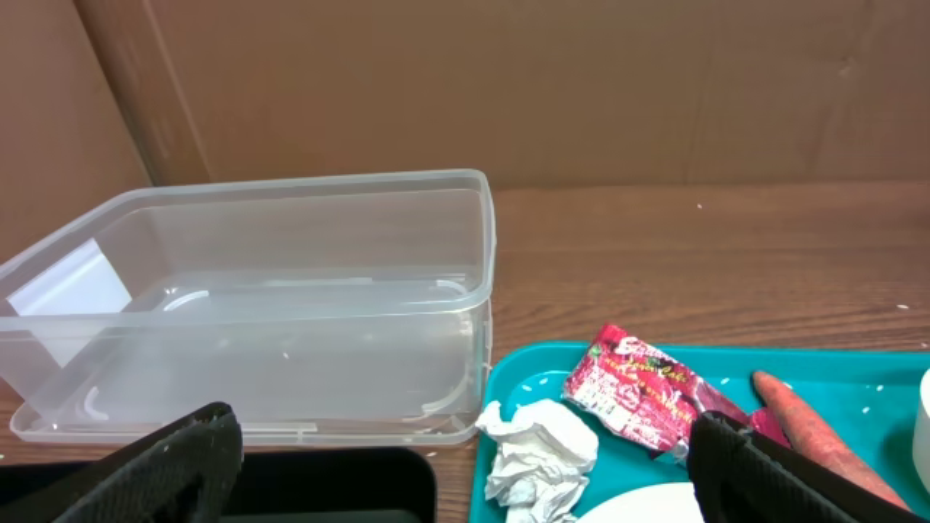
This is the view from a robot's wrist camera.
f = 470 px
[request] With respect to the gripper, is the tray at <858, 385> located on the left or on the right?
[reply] I'm going with right.
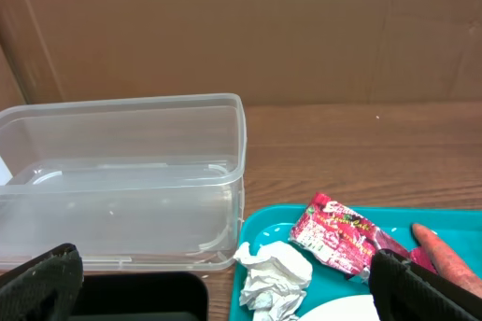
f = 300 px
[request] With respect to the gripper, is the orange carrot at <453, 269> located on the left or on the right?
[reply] I'm going with right.
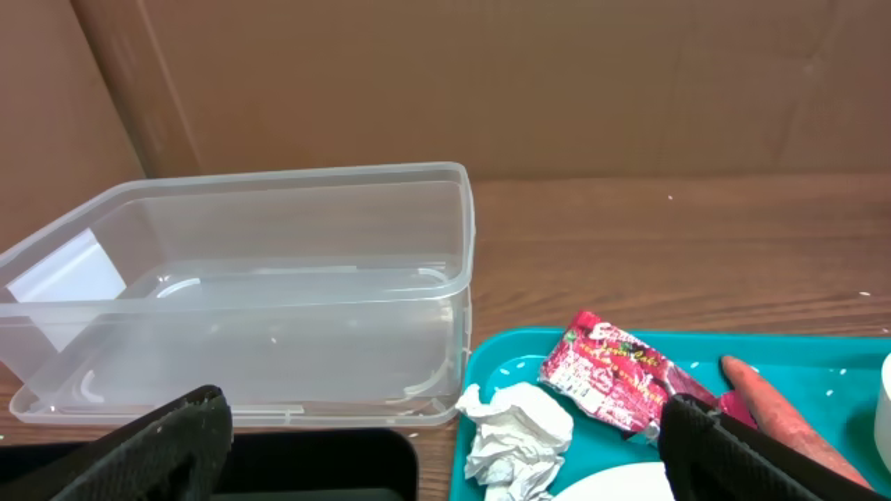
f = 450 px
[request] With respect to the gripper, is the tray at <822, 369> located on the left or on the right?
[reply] I'm going with right.
